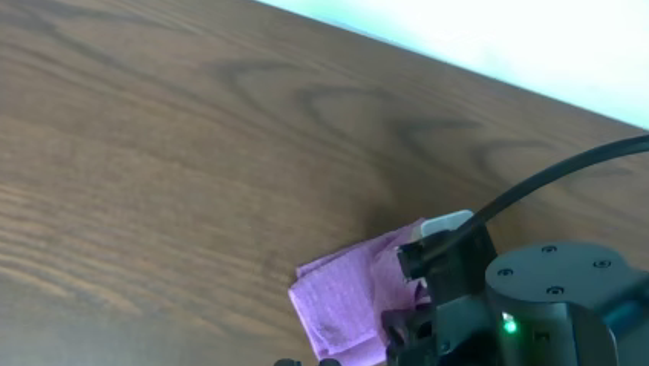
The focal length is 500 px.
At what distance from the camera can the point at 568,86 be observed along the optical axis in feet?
1.999

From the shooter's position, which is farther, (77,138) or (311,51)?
(311,51)

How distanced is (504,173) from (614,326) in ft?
1.318

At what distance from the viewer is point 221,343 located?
1.397 feet

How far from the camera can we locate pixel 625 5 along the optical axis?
20.04 inches

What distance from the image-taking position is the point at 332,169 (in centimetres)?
51.0

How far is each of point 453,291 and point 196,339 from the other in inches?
9.36

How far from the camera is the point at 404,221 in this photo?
51.0 centimetres

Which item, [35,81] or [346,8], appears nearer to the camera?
[35,81]

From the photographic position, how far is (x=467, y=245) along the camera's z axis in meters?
0.299

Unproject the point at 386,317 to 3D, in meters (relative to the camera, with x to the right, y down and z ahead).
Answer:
(0.048, 0.106, 0.386)

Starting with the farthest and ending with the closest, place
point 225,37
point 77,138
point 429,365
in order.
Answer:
point 225,37 → point 77,138 → point 429,365

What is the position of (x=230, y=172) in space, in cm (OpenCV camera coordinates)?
(-9.2, -1.0, 48.1)

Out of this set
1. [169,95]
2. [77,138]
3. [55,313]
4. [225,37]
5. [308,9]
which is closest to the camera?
[55,313]

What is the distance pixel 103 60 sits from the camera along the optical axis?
486 mm

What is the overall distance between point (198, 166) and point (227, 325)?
152 millimetres

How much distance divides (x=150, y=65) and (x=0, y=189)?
0.181 m

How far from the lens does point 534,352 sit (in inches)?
7.94

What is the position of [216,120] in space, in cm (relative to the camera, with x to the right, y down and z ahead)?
(-10.8, -6.2, 49.5)

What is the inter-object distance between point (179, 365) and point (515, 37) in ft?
1.580

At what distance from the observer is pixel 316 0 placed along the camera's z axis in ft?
1.825

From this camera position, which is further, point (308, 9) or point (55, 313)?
point (308, 9)

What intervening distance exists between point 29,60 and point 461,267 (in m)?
0.435
